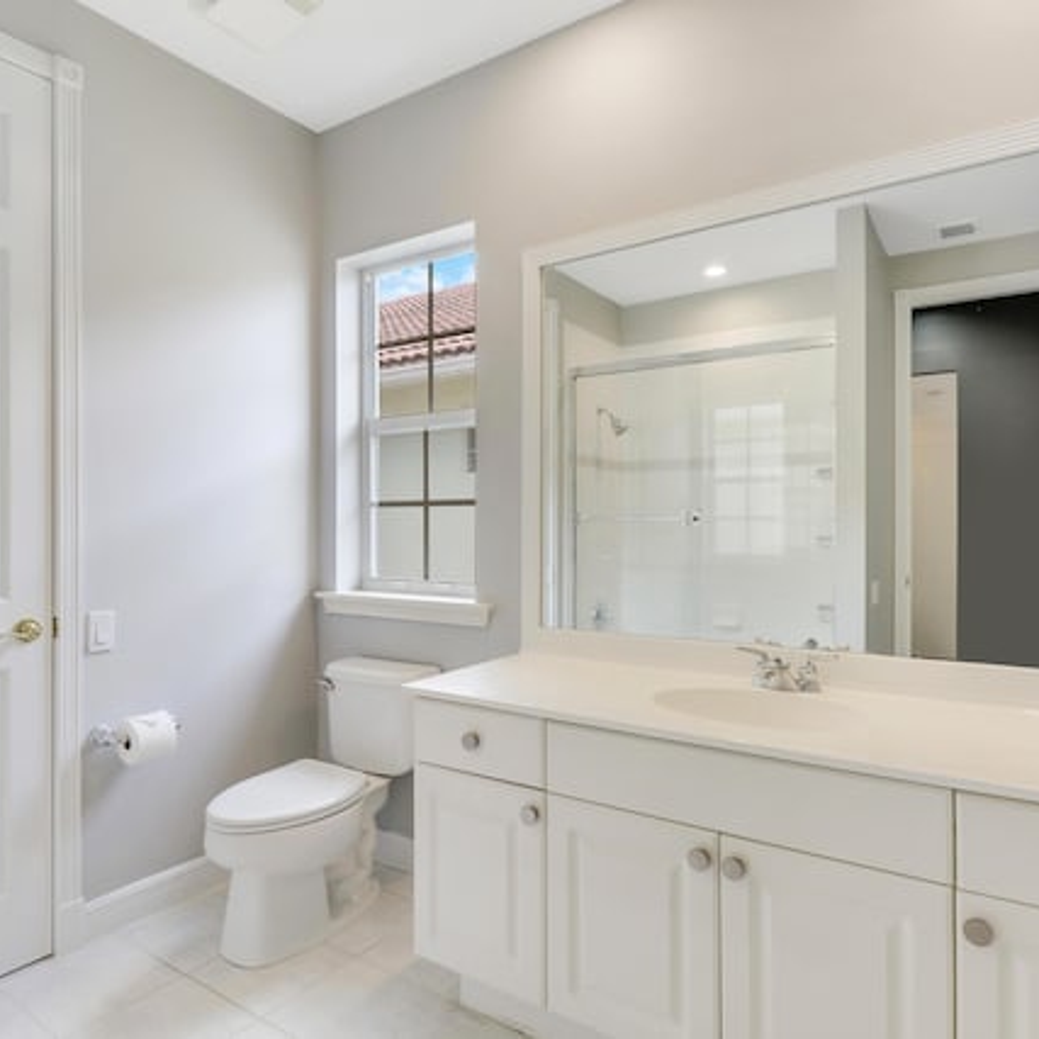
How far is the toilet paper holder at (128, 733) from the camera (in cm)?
207.2
